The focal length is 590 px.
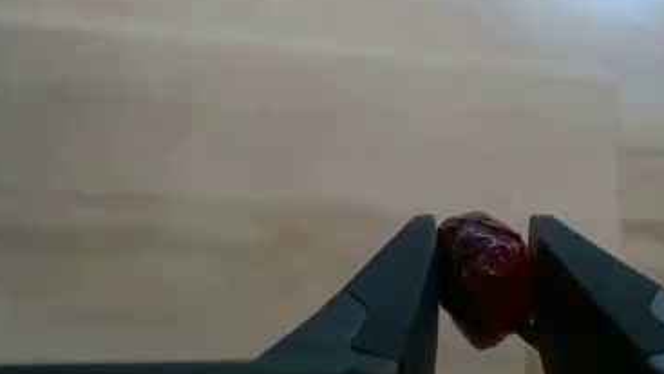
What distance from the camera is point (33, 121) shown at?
174mm

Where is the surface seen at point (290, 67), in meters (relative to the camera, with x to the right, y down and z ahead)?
(-0.011, -0.034, 0.171)

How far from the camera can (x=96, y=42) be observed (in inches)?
7.28

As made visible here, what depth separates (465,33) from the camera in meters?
0.168

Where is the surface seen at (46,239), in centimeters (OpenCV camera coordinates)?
(-6.8, 1.2, 15.7)

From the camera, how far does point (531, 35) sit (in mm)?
164

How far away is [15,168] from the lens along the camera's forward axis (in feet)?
0.551

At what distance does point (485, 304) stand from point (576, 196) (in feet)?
0.200

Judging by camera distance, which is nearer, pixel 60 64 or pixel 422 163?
pixel 422 163

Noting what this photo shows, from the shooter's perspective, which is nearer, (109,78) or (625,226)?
(625,226)

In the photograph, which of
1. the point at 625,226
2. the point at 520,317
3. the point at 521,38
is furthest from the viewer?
the point at 521,38

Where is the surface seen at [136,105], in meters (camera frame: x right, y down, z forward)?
(-0.053, -0.023, 0.172)

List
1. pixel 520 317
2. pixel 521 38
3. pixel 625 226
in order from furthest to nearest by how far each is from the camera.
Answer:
pixel 521 38
pixel 625 226
pixel 520 317

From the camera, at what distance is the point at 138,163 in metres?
0.163

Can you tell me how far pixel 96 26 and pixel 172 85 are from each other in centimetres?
3.6

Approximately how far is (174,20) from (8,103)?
0.164ft

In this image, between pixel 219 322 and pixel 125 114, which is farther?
pixel 125 114

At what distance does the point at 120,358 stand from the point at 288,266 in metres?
0.040

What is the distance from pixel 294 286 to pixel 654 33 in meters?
0.125

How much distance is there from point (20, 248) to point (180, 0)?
0.274 feet

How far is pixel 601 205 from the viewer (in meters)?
0.138

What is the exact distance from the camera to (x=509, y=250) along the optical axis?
9.5 centimetres

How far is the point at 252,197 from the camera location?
0.154 meters
